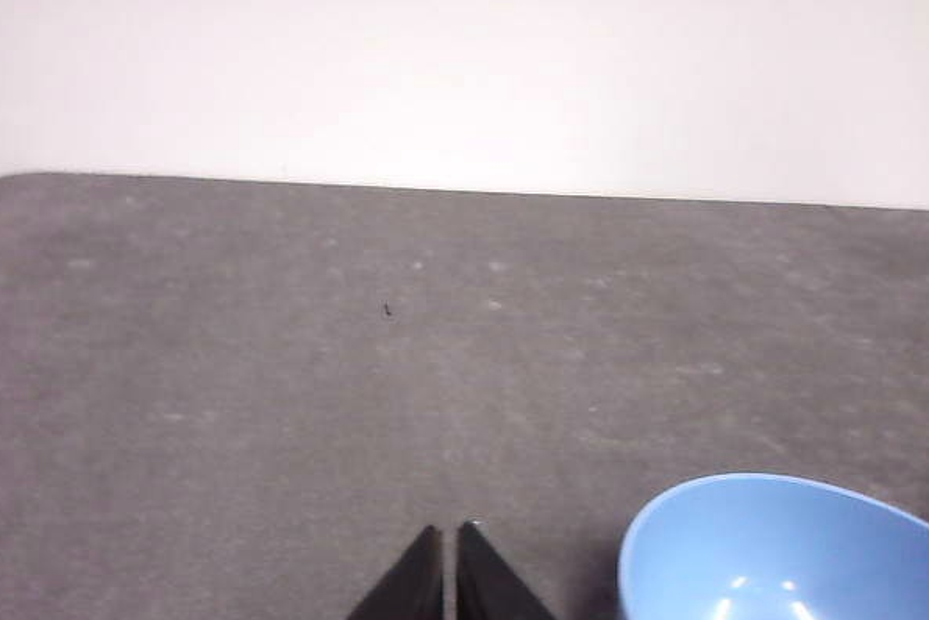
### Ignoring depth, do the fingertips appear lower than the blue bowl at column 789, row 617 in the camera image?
no

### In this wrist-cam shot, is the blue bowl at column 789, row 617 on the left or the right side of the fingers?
right

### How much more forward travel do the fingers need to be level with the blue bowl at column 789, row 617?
approximately 11.6 centimeters

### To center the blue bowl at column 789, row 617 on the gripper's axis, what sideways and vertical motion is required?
right 12.7 centimeters, down 11.0 centimeters

